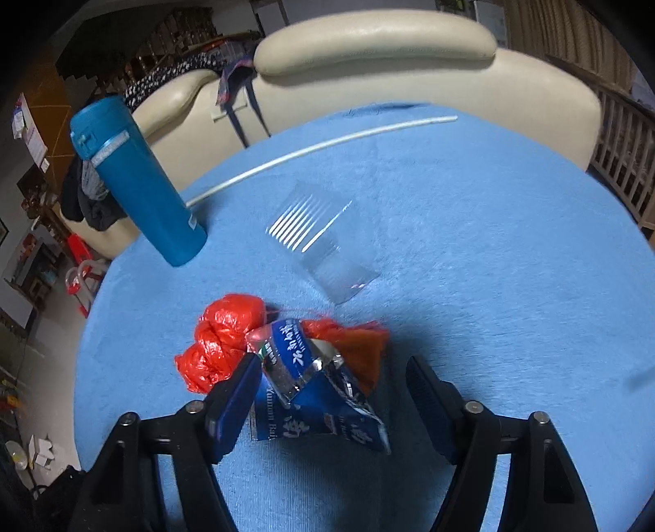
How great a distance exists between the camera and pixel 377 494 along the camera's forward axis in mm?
108

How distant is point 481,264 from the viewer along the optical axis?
0.180m

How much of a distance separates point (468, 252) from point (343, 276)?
0.357 ft

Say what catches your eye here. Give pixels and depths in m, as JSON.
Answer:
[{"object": "blue foil wrapper", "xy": [315, 397], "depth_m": 0.115}, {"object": "red plastic wad", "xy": [223, 340], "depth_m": 0.144}]

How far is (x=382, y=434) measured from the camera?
4.45 inches

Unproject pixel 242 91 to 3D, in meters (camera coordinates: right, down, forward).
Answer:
(-0.207, -0.459, 0.425)

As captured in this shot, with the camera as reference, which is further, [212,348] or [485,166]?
[485,166]

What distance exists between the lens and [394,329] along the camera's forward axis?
0.168 metres

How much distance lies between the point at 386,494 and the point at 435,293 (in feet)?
0.468

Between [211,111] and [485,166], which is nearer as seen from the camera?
[485,166]

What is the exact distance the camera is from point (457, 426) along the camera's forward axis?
0.065 meters

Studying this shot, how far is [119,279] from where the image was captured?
0.963 feet

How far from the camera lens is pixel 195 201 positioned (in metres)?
0.354

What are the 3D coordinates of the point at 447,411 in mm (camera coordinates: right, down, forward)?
(39, 41, 71)

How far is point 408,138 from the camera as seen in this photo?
33.3 centimetres

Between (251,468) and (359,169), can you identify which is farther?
(359,169)

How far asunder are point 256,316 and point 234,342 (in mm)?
22

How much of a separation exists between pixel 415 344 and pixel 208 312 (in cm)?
14.0
